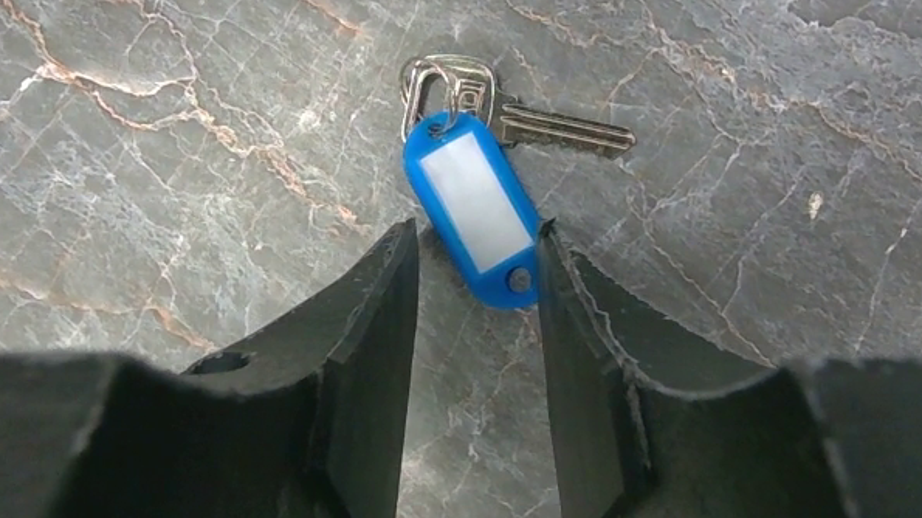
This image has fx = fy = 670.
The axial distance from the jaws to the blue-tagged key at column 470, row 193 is 0.007 metres.
